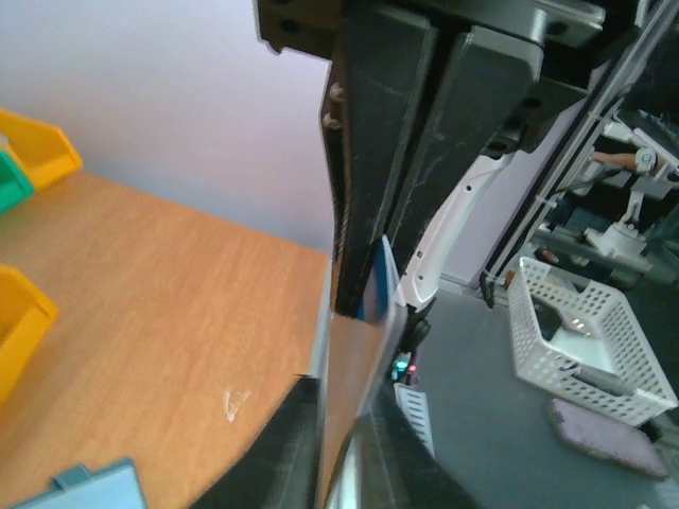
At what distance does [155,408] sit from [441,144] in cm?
43.2

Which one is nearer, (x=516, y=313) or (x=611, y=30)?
(x=611, y=30)

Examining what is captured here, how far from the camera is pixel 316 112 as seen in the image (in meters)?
0.698

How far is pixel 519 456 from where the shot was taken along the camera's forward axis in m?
0.533

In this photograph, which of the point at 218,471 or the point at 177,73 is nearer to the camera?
the point at 218,471

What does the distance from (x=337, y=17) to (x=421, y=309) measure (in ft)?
1.279

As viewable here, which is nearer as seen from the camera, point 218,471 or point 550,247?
point 218,471

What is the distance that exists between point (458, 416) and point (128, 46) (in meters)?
0.755

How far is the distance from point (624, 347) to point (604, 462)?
9.80 inches

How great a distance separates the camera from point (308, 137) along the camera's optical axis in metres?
0.722

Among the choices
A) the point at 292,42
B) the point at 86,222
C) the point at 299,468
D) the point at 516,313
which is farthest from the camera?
the point at 516,313

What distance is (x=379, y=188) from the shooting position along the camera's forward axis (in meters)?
0.106

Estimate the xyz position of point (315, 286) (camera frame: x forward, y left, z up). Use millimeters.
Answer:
(690, 34, -59)

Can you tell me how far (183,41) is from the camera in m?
0.658

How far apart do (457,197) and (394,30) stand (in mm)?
322

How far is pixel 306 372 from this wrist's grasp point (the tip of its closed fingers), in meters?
0.457

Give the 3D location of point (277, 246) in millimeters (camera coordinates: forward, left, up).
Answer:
(751, 106, 9)

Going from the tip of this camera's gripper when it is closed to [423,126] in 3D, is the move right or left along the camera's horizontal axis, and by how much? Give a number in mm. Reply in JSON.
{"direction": "right", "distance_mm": 21}

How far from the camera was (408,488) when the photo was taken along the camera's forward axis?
0.051 metres

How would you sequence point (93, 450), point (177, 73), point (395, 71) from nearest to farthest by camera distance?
point (395, 71) < point (93, 450) < point (177, 73)

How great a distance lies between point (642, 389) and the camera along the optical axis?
60.0cm

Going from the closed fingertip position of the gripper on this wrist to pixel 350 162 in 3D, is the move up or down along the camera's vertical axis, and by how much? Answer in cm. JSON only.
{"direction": "up", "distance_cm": 5.6}

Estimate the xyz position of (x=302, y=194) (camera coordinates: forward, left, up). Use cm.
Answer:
(77.6, 6.2, 10.6)

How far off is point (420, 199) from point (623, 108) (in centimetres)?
72.1

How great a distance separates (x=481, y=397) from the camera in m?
0.601

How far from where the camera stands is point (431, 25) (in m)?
0.098

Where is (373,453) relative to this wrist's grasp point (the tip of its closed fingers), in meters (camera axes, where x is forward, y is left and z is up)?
(-0.033, -0.005, 0.003)
